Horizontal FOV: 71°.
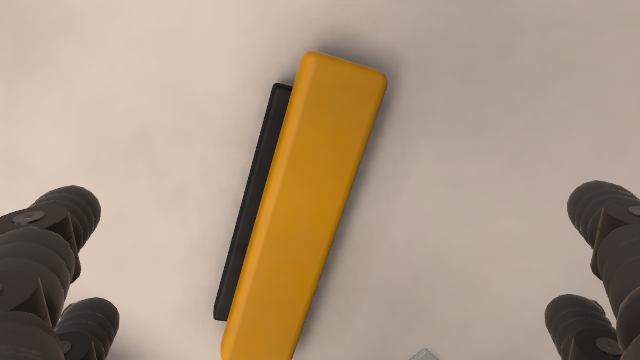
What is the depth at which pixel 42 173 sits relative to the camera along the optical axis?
29.8cm

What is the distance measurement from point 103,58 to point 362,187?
7.14 inches

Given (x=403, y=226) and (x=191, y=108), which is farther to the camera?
(x=403, y=226)

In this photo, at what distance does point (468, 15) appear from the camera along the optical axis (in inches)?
10.37

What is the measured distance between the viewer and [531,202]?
30.1cm

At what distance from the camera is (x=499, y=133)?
0.286 meters

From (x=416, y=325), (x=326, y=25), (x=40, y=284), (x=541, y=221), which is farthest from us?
(x=416, y=325)

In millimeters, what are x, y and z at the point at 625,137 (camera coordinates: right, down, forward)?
(196, -27, 286)

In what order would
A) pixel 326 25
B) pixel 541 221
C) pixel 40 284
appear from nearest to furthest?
pixel 40 284 → pixel 326 25 → pixel 541 221

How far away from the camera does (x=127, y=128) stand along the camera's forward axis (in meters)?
0.287

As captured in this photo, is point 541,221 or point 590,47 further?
point 541,221

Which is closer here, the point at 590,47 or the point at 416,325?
the point at 590,47

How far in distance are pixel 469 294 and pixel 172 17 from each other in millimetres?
273

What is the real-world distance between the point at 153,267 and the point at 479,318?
241 mm

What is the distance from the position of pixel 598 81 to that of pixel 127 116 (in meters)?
0.295

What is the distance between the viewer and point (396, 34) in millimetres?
267

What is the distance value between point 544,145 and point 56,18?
12.28 inches

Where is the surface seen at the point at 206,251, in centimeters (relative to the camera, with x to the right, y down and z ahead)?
(-8.0, 5.1, 31.6)

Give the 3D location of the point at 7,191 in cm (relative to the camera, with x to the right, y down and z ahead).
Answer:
(-21.2, 0.8, 30.2)

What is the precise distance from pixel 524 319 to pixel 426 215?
115 mm

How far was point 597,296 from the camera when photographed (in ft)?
1.064

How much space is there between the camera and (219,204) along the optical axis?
30.4 cm

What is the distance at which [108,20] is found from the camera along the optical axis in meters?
0.266
